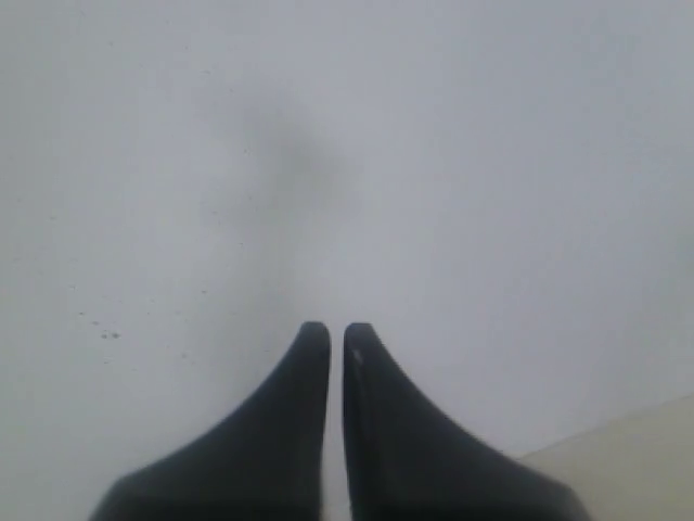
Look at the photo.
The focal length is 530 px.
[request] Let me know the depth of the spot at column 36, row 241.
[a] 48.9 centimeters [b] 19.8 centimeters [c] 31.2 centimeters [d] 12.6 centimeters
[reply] a
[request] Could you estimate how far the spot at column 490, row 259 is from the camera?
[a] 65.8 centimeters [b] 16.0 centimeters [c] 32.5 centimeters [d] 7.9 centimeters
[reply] a
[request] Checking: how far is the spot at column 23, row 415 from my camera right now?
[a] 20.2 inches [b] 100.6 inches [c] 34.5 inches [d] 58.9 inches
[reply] a
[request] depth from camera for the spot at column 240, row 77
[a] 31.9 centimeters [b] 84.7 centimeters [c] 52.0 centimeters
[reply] c
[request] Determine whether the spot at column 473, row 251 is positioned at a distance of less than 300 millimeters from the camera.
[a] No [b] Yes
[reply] a
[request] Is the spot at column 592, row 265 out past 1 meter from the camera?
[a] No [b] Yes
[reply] a
